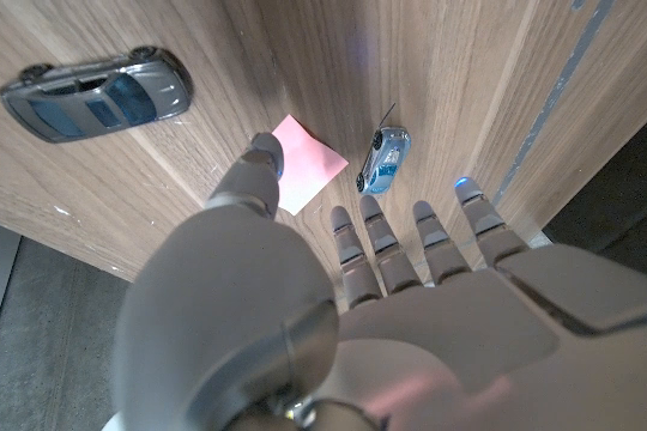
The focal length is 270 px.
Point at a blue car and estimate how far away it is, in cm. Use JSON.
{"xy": [381, 161], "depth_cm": 24.0}
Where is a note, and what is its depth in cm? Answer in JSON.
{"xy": [301, 176], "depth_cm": 24.0}
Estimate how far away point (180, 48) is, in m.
0.140
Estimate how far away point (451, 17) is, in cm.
18.0
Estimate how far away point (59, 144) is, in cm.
15.4
